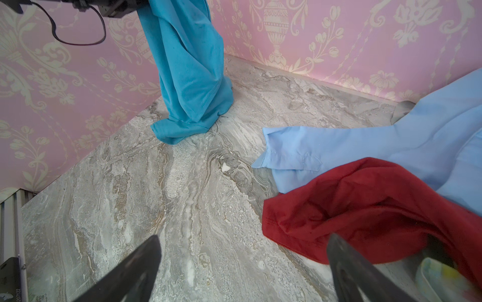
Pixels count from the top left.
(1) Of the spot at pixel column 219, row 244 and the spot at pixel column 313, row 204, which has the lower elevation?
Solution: the spot at pixel column 219, row 244
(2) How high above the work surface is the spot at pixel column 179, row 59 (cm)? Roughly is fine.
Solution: about 17 cm
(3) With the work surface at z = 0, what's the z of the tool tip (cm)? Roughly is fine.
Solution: about 20 cm
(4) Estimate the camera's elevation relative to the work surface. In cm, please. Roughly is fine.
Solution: about 30 cm
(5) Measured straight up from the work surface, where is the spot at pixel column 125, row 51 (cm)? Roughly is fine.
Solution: about 13 cm
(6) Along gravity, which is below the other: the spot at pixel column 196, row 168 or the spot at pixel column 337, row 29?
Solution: the spot at pixel column 196, row 168
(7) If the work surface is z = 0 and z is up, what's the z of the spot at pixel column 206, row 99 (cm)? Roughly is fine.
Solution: about 8 cm
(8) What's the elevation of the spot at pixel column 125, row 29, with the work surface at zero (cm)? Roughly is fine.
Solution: about 17 cm
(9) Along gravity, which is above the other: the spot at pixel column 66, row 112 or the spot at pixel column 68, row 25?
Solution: the spot at pixel column 68, row 25
